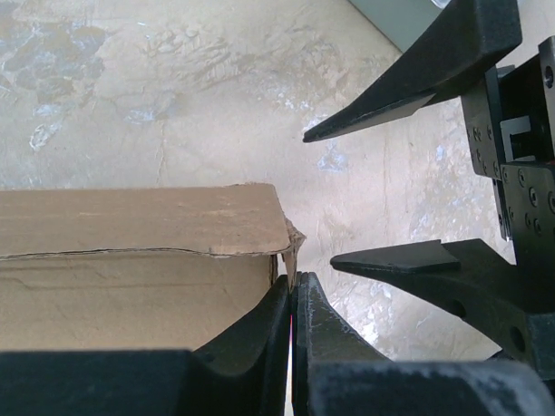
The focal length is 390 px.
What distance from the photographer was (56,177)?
336mm

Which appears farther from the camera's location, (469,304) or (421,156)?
(421,156)

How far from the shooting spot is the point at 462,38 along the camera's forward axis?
108 mm

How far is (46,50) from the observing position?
0.346m

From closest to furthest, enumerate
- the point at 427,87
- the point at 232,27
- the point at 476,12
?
the point at 476,12 → the point at 427,87 → the point at 232,27

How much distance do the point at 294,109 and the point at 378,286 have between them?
18.5cm

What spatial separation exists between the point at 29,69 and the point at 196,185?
163 millimetres

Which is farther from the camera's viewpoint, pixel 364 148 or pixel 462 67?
pixel 364 148

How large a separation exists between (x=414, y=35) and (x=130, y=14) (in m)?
0.255

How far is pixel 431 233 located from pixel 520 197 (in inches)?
10.24

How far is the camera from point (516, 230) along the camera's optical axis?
0.134 meters

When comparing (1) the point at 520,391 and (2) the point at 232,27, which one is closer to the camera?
(1) the point at 520,391

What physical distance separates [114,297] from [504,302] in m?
0.148

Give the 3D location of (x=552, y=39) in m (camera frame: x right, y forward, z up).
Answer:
(0.073, 0.096, 0.045)

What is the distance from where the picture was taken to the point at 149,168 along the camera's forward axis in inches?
13.62

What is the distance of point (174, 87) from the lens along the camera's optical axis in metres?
0.356

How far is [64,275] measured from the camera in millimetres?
166

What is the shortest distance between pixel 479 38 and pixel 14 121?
0.357 meters

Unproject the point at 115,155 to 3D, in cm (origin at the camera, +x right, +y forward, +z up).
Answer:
(-13.5, 34.4, 4.4)

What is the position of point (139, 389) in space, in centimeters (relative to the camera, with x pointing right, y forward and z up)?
(-1.2, 3.4, -1.5)

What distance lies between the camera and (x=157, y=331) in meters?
0.171

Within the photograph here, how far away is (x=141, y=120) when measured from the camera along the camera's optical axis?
0.349 meters

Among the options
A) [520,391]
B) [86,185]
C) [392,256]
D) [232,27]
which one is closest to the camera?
[520,391]
